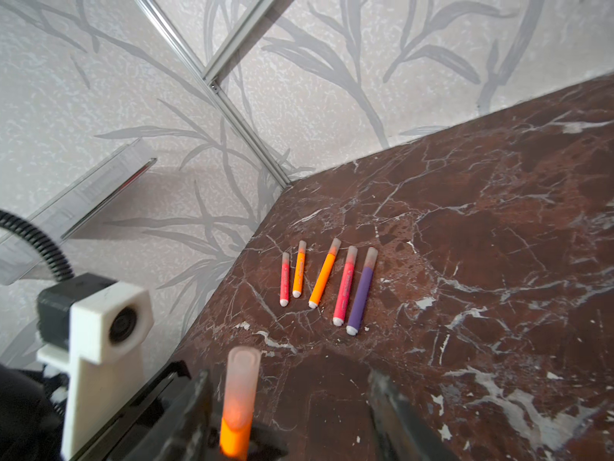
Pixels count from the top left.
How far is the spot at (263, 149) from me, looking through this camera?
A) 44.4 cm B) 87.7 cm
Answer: B)
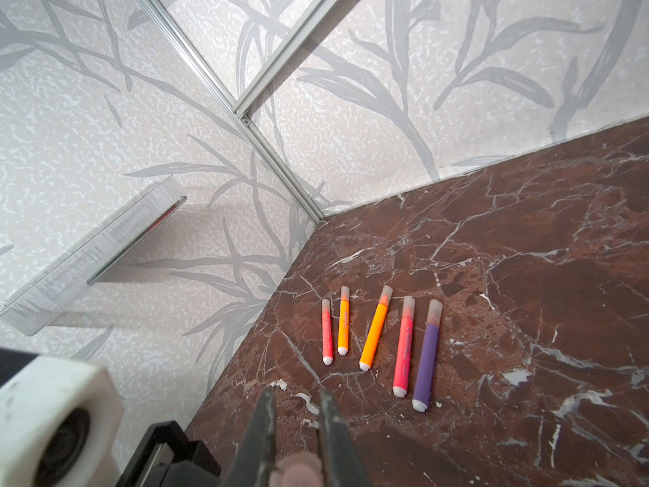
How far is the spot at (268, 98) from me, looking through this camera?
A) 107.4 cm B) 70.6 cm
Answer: B)
